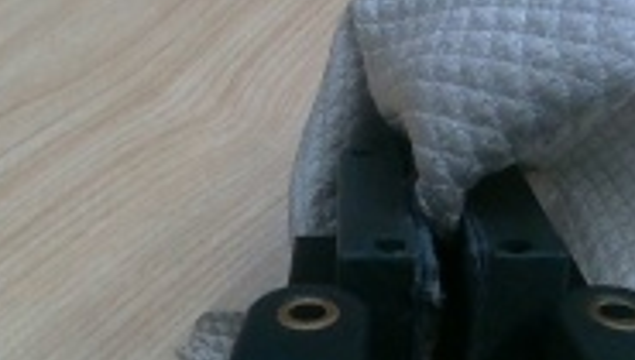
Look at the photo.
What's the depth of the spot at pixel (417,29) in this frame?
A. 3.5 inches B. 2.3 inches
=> A
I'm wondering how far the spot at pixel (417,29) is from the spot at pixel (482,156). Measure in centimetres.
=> 1.7 centimetres
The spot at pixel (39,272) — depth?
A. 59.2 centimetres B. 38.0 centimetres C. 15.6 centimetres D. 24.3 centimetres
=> C
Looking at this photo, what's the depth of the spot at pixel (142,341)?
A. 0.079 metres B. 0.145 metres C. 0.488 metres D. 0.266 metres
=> B
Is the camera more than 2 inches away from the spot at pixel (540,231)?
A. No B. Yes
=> B
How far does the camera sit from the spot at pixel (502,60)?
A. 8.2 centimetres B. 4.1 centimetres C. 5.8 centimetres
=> A
